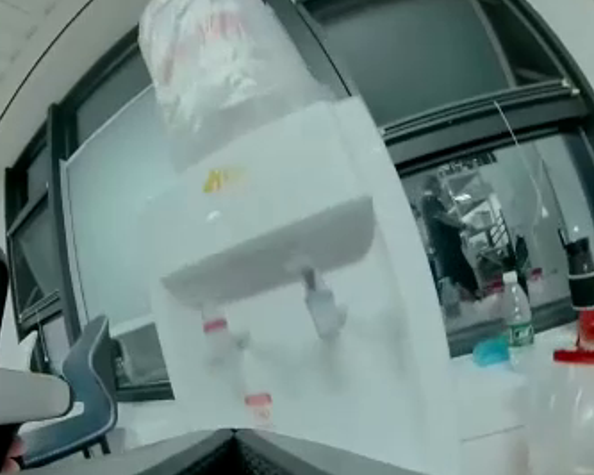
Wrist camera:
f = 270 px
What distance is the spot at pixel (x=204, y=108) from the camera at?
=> 362 millimetres
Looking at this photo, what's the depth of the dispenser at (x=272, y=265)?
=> 272 millimetres
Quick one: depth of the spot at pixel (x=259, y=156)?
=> 269 millimetres
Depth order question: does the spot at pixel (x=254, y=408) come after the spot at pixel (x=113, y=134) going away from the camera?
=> no
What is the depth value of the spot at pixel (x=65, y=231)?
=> 1384 millimetres
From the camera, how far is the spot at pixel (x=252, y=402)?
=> 267 millimetres
